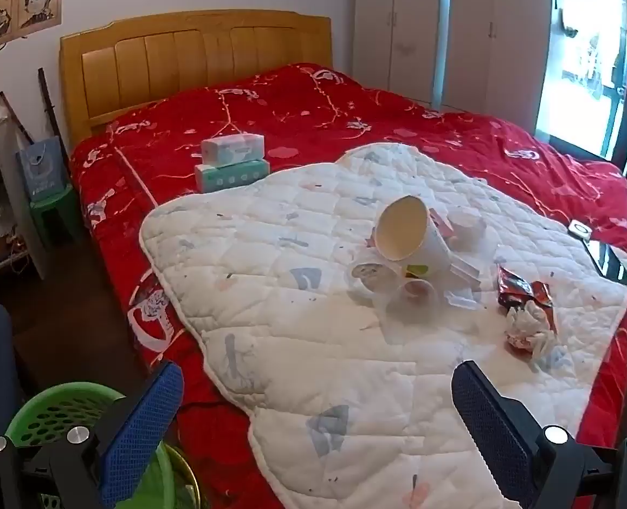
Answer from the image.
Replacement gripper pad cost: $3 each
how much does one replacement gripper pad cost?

$3

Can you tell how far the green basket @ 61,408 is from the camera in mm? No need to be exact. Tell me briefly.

Roughly 318 mm from the viewpoint.

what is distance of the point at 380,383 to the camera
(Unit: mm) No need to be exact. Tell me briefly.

I'd say 288 mm.

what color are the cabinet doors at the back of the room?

White

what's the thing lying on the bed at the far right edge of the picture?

It's a dark-screened phone.

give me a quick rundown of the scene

A bedroom with a wooden-headboard bed covered in red patterned bedding and a white quilted pad. Empty cups, crumpled wrappers and tissue are lying on the pad, with two stacked boxes and a phone also on the bed. A green plastic basket sits on the floor beside the bed, and two gripper fingers show at the bottom of the frame.

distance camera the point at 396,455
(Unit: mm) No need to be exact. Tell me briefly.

It's about 237 mm away.

